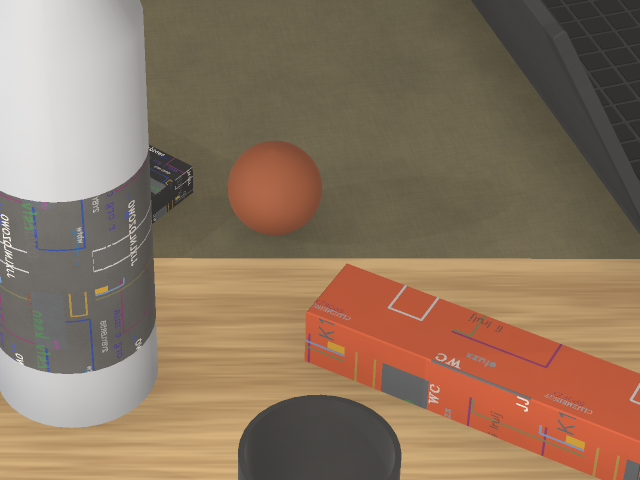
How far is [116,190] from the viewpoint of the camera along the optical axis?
0.942 metres

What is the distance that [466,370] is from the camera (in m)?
1.018

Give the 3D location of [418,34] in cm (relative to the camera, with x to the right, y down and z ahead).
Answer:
(6.7, -14.0, 132.1)

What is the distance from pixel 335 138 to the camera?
1.231 metres

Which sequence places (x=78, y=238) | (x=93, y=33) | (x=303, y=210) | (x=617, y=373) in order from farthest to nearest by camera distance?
1. (x=303, y=210)
2. (x=617, y=373)
3. (x=78, y=238)
4. (x=93, y=33)

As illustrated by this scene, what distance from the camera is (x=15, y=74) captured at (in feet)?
2.900

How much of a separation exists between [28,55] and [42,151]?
2.07 inches

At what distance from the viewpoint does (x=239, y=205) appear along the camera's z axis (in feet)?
3.709

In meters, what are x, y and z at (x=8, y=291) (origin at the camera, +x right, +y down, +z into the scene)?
(-0.157, 0.026, 0.980)

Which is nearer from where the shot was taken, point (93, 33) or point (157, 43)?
point (93, 33)

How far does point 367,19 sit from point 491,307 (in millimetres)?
300

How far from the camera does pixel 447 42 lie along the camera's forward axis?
1.315 metres

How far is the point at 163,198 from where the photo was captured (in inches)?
45.60

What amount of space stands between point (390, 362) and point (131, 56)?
9.37 inches

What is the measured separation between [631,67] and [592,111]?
0.240 meters

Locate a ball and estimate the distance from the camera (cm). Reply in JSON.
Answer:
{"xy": [274, 187], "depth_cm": 111.8}

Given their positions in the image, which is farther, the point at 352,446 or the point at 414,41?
the point at 414,41

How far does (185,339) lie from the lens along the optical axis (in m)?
1.085
